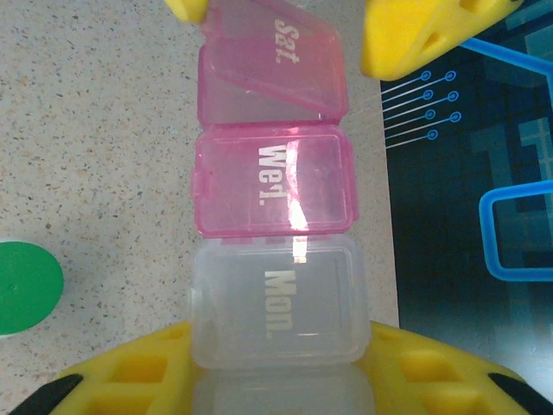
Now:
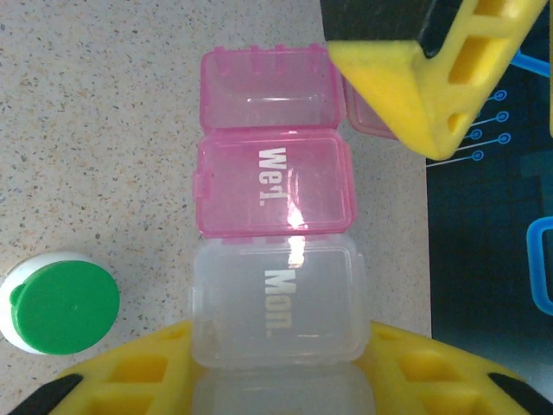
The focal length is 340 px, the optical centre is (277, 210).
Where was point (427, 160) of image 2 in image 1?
[386, 141]
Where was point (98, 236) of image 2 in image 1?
[48, 226]
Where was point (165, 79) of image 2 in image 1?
[111, 66]
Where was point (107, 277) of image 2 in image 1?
[49, 257]
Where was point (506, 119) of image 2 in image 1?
[457, 99]
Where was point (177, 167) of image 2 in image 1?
[130, 154]
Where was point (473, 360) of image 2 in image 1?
on the gripper
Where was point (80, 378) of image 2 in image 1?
on the gripper
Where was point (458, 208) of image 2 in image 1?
[417, 186]
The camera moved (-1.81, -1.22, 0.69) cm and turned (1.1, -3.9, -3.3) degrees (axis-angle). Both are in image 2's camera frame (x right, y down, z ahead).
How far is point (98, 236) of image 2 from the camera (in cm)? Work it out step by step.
Match in image 1: (48, 226)
Lens distortion: small
Corrected for the turn = (48, 226) rotated by (-1.1, 3.9, 3.3) degrees = (79, 220)
Shift in x = 79 - 98 = -19 px
Pixels from centre = 79 - 277 = -198 px
Depth = (focal length * move right - pixels from centre * move ahead) / shift = (340 * (-1.81) - (-198) * 0.69) / (-19) = (-615.4 - (-136.62)) / (-19) = -478.78 / (-19) = 25.2 cm
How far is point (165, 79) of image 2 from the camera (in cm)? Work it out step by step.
Match in image 1: (111, 66)
Lens distortion: small
Corrected for the turn = (111, 66) rotated by (-1.1, 3.9, 3.3) degrees = (148, 69)
Shift in x = 148 - 165 = -17 px
Pixels from centre = 148 - 277 = -129 px
Depth = (focal length * move right - pixels from centre * move ahead) / shift = (340 * (-1.81) - (-129) * 0.69) / (-17) = (-615.4 - (-89.01)) / (-17) = -526.39 / (-17) = 31.0 cm
